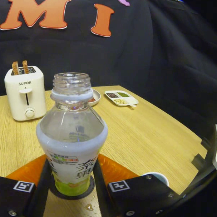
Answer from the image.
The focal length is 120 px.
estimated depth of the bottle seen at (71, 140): 8 centimetres
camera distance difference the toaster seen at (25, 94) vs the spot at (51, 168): 15 centimetres
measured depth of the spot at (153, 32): 90 centimetres
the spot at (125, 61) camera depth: 85 centimetres
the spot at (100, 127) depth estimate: 10 centimetres
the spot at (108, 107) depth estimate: 50 centimetres
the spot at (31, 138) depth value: 25 centimetres
